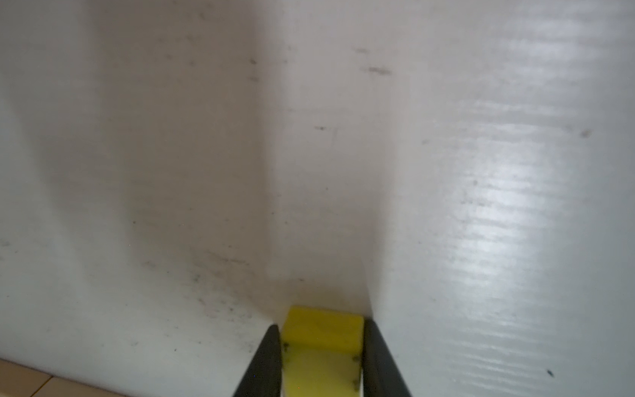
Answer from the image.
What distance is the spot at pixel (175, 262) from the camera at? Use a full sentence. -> In camera coordinates, the spot at pixel (175, 262) has a depth of 0.107 meters.
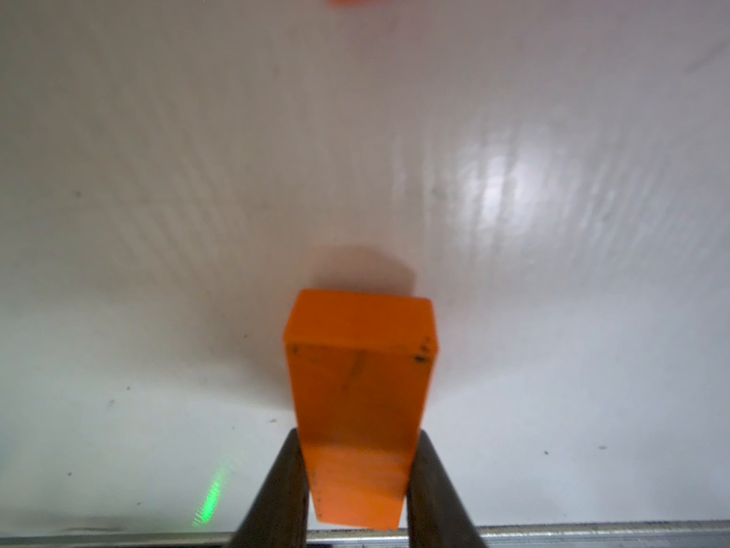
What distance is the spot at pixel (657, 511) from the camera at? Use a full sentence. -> In camera coordinates, the spot at pixel (657, 511) has a depth of 0.162 meters.
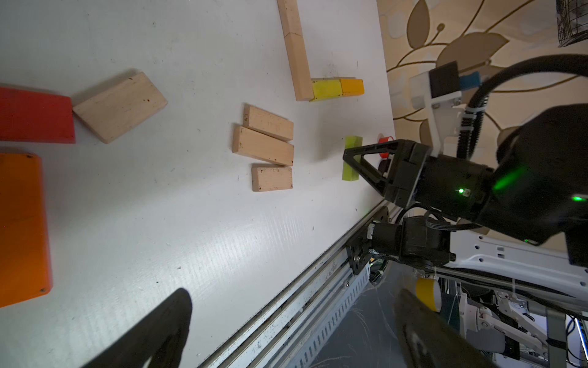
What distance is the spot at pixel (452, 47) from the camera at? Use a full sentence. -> In camera coordinates, the spot at pixel (452, 47) has a depth of 0.528 meters.
